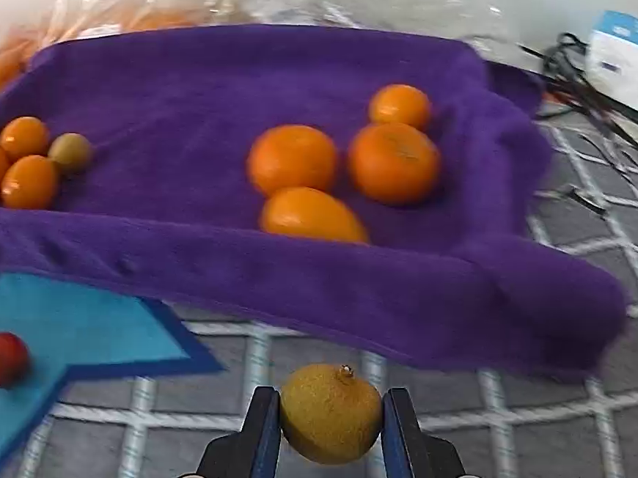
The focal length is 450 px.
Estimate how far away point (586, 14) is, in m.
0.375
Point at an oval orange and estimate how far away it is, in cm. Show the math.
Position in the image: (299, 212)
Endpoints: (263, 207), (357, 218)
Size in the image = √((357 - 263)² + (218 - 207)²) = 95 px
Real size ≈ 3.7 cm
Depth = focal length × real size / size in the image = 450 × 3.7 / 95 = 17.5 cm
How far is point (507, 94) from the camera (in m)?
0.266
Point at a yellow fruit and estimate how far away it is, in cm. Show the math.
Position in the image: (331, 414)
Endpoints: (331, 365), (331, 464)
Size in the image = 464 - 365 = 99 px
Real size ≈ 2.6 cm
Depth = focal length × real size / size in the image = 450 × 2.6 / 99 = 11.8 cm
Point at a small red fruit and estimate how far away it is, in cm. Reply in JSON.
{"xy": [6, 361], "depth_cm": 14.6}
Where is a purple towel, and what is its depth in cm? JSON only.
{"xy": [450, 285], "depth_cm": 14.4}
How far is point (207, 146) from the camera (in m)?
0.239
